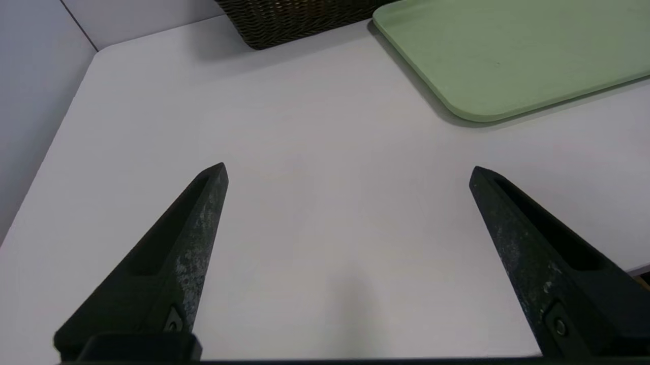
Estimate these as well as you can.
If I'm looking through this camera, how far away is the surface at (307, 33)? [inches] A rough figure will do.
About 18 inches
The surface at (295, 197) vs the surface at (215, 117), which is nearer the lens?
The surface at (295, 197)
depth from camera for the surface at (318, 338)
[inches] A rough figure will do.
About 8 inches
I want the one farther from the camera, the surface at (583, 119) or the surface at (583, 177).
The surface at (583, 119)
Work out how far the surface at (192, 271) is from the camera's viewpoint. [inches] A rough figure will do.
About 3 inches
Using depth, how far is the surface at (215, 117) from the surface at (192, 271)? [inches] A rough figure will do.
About 12 inches
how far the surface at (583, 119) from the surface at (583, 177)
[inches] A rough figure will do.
About 3 inches
